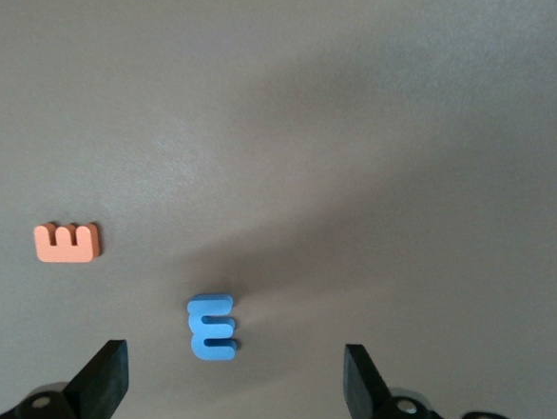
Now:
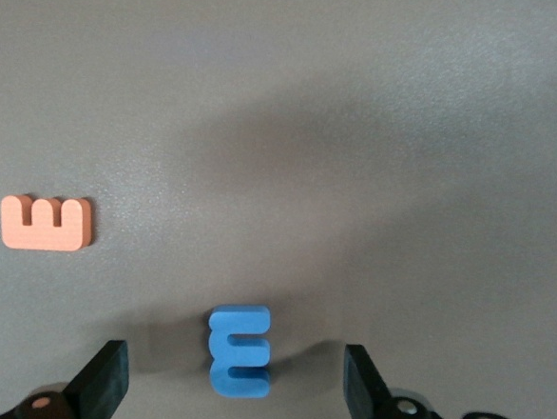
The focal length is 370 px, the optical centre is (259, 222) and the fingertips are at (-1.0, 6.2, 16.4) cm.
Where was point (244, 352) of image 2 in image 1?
[215, 328]
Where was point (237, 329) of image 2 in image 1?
[208, 312]
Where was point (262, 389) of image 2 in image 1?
[230, 353]
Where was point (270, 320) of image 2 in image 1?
[232, 305]
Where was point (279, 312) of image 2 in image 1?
[246, 293]
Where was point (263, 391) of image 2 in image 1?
[231, 355]
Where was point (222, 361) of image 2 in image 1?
[199, 335]
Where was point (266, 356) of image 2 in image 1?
[230, 331]
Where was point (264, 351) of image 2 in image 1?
[229, 327]
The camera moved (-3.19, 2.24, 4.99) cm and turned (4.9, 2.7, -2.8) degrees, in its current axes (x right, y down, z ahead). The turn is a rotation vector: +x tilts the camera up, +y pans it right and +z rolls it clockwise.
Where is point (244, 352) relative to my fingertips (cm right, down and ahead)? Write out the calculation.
In image 1: (215, 328)
Lens distortion: small
Without the rotation = (215, 328) rotated by (-4.9, -2.7, 2.8) degrees = (190, 361)
Disparity in x = 190 - 244 = -54 px
Pixels from centre = 190 - 259 = -69 px
Depth = (focal length * move right - pixels from centre * move ahead) / disparity = (370 * (-3.19) - (-69) * 4.99) / (-54) = (-1180.3 - (-344.31)) / (-54) = -835.99 / (-54) = 15.5 cm
Right of the camera = (x - centre x) * depth / focal length = (244 - 259) * 15.5 / 370 = -0.6 cm
Down from the camera = (y - centre y) * depth / focal length = (352 - 222) * 15.5 / 370 = 5.4 cm
From the fingertips = (right, down, depth) - fingertips = (-0.6, 5.4, 15.5) - (-1.0, 6.2, 16.4) = (0.4, -0.8, -0.9) cm
Between the fingers? yes
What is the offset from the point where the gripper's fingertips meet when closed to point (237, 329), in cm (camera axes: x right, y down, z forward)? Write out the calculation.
In image 1: (208, 312)
Lens distortion: small
Without the rotation = (208, 312) rotated by (-4.9, -2.7, 2.8) degrees = (183, 344)
Disparity in x = 183 - 237 = -54 px
Pixels from centre = 183 - 259 = -76 px
Depth = (focal length * move right - pixels from centre * move ahead) / disparity = (370 * (-3.19) - (-76) * 4.99) / (-54) = (-1180.3 - (-379.24)) / (-54) = -801.06 / (-54) = 14.8 cm
Right of the camera = (x - centre x) * depth / focal length = (237 - 259) * 14.8 / 370 = -0.9 cm
Down from the camera = (y - centre y) * depth / focal length = (329 - 222) * 14.8 / 370 = 4.3 cm
From the fingertips = (right, down, depth) - fingertips = (-0.9, 4.3, 14.8) - (-1.0, 6.2, 16.4) = (0.1, -1.9, -1.6) cm
Between the fingers? no
